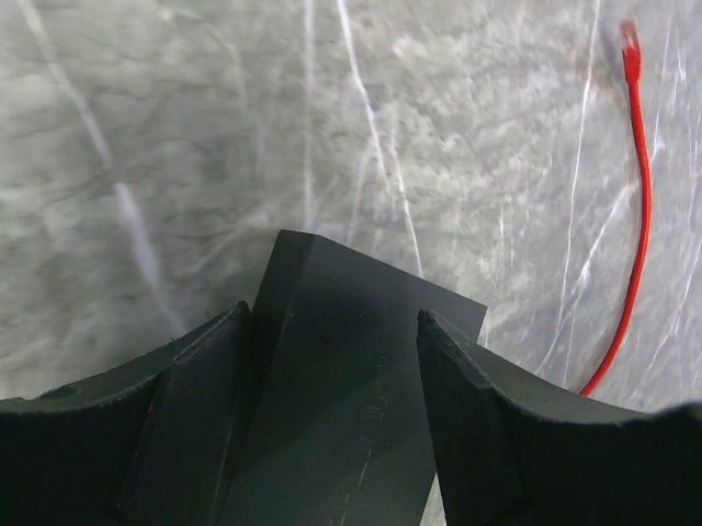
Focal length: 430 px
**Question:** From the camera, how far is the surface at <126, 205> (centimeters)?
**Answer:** About 12.7 centimeters.

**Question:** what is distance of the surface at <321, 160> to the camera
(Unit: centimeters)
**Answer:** About 16.4 centimeters.

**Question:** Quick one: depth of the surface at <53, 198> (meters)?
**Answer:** About 0.116 meters.

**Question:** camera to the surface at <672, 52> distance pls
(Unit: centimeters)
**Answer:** About 33.4 centimeters.

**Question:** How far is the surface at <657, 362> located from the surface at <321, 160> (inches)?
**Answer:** About 16.2 inches.

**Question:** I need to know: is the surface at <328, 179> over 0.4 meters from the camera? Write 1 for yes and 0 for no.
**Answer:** 0

